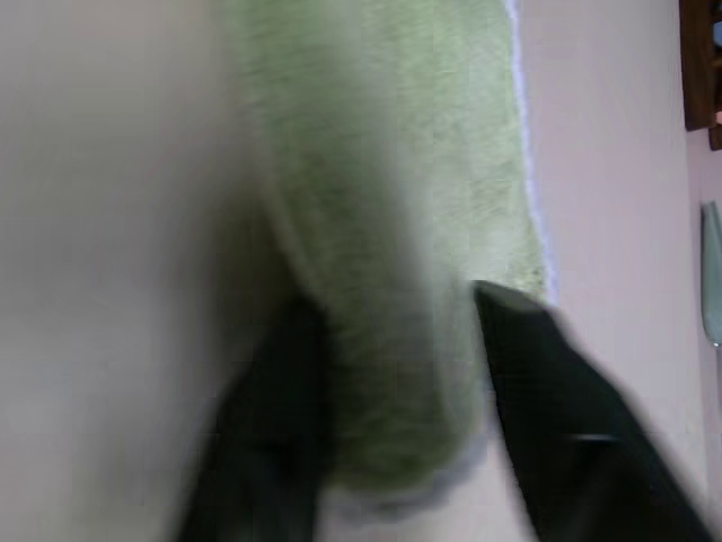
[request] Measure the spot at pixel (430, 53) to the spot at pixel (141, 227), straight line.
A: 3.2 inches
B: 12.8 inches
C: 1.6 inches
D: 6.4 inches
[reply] A
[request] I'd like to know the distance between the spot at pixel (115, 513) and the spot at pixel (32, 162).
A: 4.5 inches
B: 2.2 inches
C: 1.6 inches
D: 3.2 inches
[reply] B
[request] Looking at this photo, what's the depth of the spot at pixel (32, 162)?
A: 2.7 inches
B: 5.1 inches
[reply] A
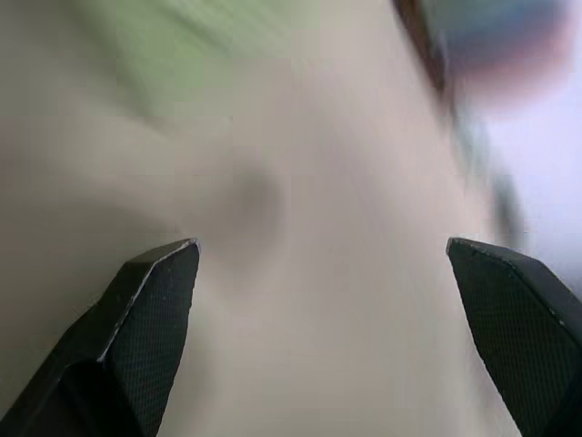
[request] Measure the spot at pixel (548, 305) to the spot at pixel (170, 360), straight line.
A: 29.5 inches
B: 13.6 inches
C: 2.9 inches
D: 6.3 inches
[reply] C
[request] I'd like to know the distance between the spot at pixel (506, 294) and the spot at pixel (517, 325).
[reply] 0.3 inches
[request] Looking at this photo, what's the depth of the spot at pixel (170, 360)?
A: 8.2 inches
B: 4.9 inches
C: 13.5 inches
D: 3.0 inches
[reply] D
